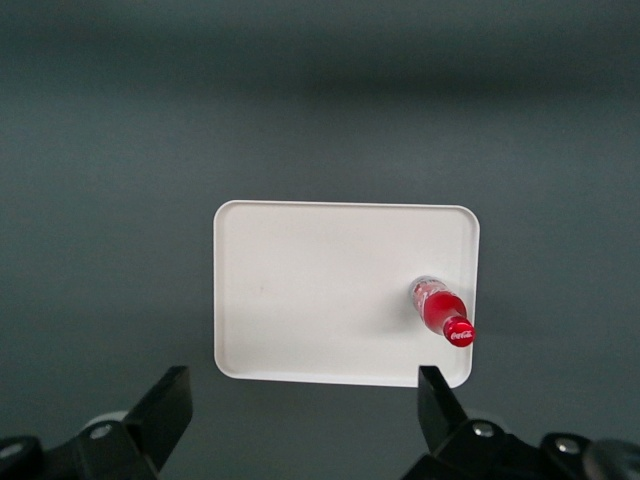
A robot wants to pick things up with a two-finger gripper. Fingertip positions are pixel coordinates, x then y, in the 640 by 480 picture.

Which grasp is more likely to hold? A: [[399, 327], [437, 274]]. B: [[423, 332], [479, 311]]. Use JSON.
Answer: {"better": "B", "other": "misses"}

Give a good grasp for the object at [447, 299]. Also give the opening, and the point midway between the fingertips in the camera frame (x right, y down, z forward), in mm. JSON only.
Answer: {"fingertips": [[422, 343], [480, 302]], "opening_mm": 71, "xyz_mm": [128, 83, 388]}

